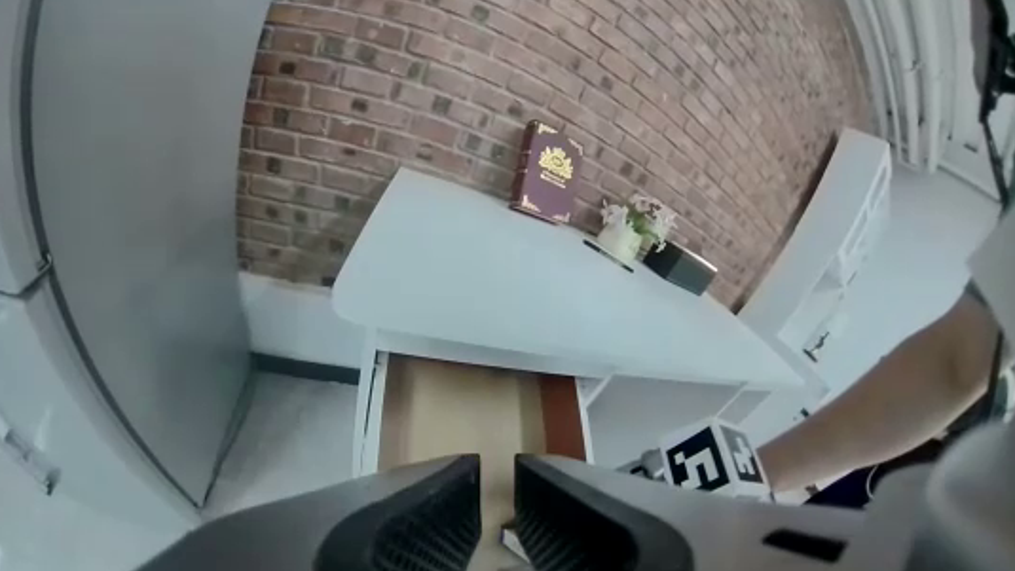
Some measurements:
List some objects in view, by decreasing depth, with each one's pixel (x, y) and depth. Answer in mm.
black box: [676, 264]; 719 mm
white flower pot: [619, 239]; 706 mm
dark red book: [551, 164]; 636 mm

